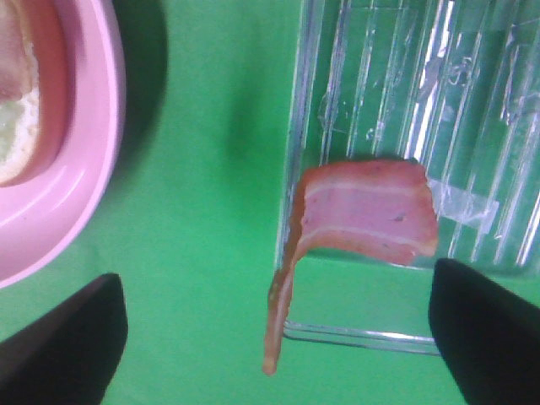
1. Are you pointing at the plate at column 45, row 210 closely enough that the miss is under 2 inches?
No.
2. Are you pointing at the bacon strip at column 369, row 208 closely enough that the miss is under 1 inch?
No.
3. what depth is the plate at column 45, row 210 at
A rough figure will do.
Roughly 8 inches from the viewpoint.
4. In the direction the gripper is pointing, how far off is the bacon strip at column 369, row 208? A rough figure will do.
Close to 3 inches.
